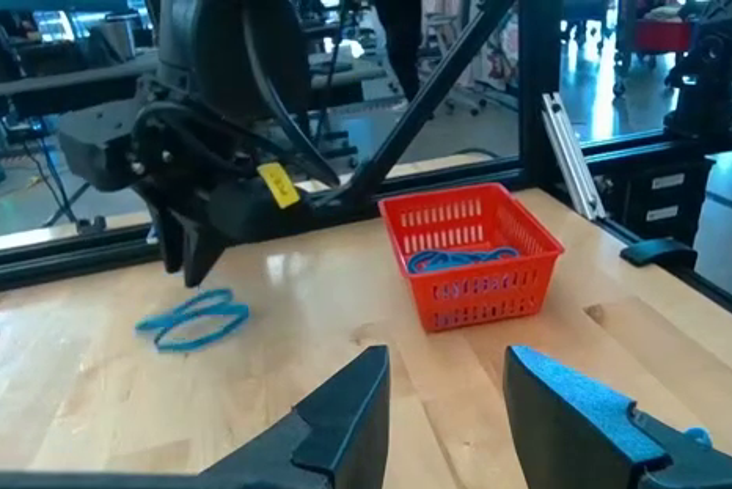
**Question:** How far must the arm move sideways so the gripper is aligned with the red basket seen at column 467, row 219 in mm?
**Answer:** 48 mm to the right

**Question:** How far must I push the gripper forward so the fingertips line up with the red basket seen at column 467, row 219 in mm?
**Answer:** 370 mm

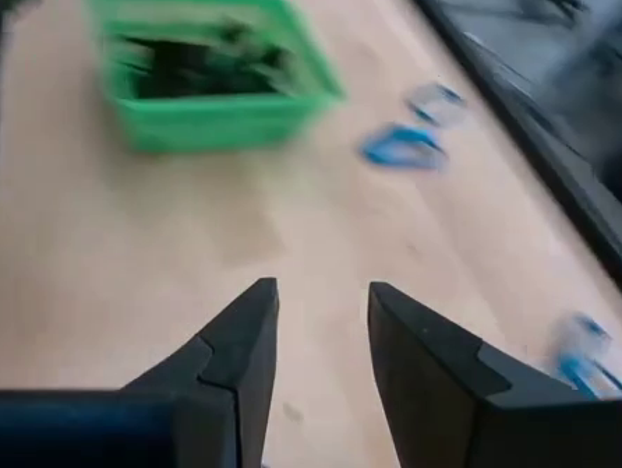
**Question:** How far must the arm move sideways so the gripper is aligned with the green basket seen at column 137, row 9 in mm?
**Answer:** 113 mm to the left

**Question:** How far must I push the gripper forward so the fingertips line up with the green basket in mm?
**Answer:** 244 mm

